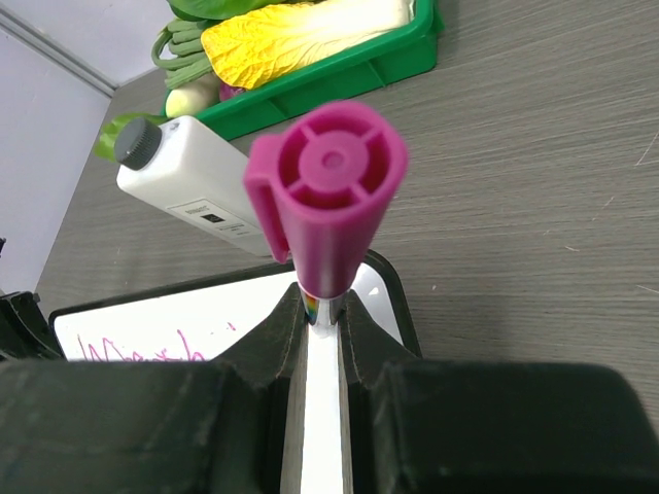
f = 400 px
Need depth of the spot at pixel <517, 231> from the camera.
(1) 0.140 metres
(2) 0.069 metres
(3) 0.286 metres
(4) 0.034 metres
3
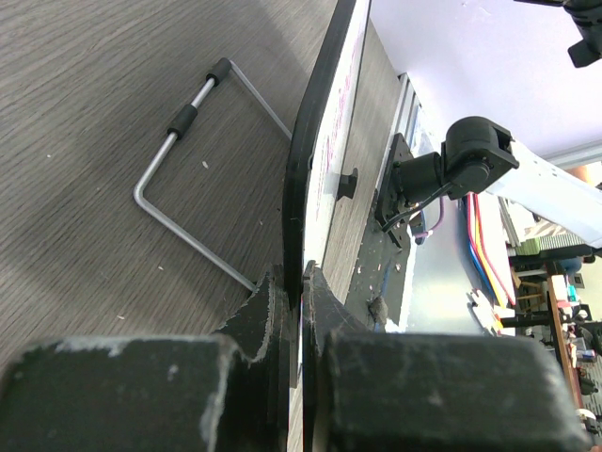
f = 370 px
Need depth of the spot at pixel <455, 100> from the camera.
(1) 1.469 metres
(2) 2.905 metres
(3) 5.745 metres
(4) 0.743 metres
4
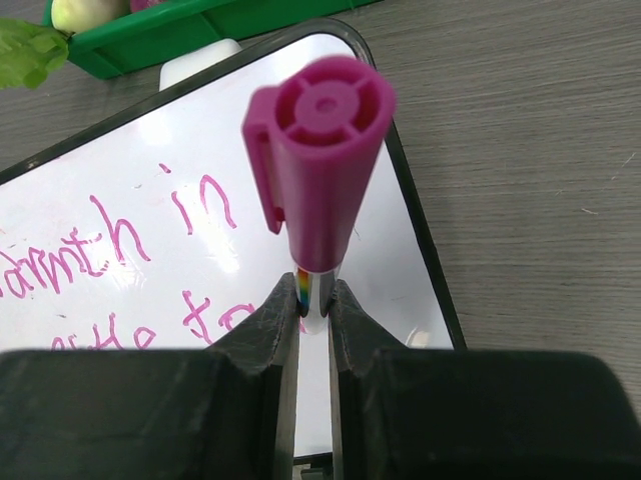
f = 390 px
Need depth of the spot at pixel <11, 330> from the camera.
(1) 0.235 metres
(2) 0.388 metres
1
